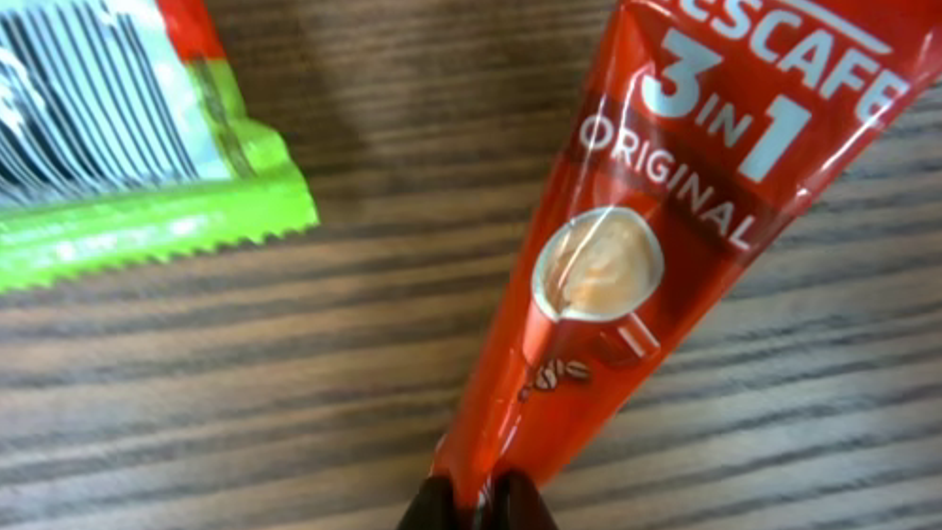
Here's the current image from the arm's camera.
Input: Which edge of the image, left or right, should be trimmed inward to remove the red packet at (774, 48) while keeping the bright green packet at (78, 159)?
Output: right
Input: To avoid crossing, the arm entering from the image's right edge should take which object, the bright green packet at (78, 159) or the red packet at (774, 48)?
Output: the red packet
